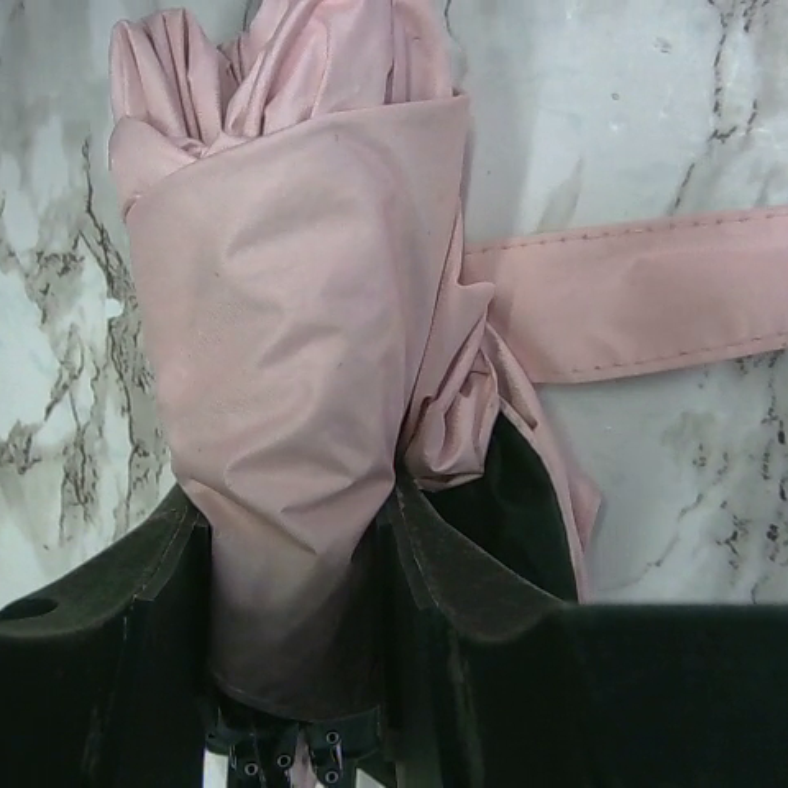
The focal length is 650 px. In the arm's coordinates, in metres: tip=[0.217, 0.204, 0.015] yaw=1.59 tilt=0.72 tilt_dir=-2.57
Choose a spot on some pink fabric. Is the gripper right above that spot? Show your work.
Pink fabric: pixel (329, 335)
Spot straight below the gripper: (331, 461)
Gap right in the picture ≈ 0.022 m
Gap up in the picture ≈ 0.041 m
Picture right, in the arm's axes = (cos(yaw), sin(yaw)) = (cos(1.59), sin(1.59)) = (-0.019, 1.000)
Picture up, in the arm's axes = (-sin(yaw), cos(yaw)) = (-1.000, -0.019)
Move = gap right * picture right + gap up * picture up = 0.022 * (-0.019, 1.000) + 0.041 * (-1.000, -0.019) = (-0.041, 0.021) m
Goal = tip + move = (0.217, 0.204) + (-0.041, 0.021) = (0.176, 0.225) m
Distance to move = sqrt((-0.041)^2 + 0.021^2) = 0.046 m
Lined up (within 0.02 m)? 0.046 >= 0.02, so no
